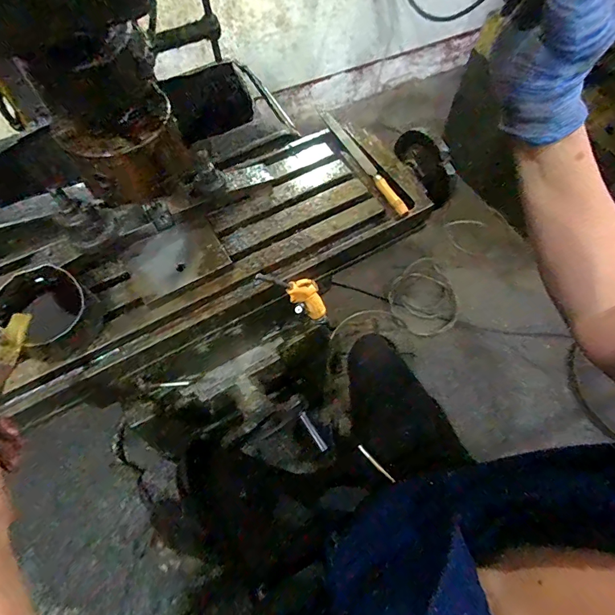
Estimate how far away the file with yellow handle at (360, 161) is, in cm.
65.2
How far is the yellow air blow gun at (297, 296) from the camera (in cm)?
60.2
